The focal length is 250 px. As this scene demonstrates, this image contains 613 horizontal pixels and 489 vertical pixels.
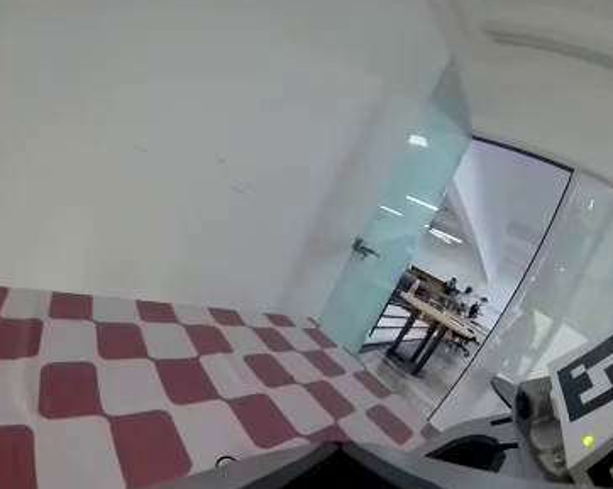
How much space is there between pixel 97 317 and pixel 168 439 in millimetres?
235

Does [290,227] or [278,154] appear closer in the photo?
[278,154]

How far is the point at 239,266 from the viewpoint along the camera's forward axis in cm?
117.8

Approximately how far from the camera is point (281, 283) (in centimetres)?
137.6

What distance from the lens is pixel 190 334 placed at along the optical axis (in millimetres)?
386

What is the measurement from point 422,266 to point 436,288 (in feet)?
1.245

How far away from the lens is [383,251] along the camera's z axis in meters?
1.753

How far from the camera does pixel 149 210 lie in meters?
0.866

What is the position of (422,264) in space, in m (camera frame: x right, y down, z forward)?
(1.523, 0.220, 3.188)

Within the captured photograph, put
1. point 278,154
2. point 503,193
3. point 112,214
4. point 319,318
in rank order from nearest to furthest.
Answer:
point 112,214 → point 278,154 → point 319,318 → point 503,193

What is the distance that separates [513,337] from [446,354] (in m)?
2.103

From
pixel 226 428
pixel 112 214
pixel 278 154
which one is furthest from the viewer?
pixel 278 154

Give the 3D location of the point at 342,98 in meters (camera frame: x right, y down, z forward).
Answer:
(0.156, -0.698, 1.199)

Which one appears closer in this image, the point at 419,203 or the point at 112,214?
the point at 112,214

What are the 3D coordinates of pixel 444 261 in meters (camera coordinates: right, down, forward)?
(1.752, 0.151, 3.017)

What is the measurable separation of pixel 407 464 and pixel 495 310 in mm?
3201

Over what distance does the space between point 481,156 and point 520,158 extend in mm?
404

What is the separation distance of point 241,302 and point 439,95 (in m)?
1.745

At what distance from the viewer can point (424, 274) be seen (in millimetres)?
3055

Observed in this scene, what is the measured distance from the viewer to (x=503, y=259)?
2.352 metres

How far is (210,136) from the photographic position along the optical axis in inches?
36.44

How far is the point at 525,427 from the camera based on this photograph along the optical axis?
0.093m

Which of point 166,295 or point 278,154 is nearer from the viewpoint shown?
point 166,295
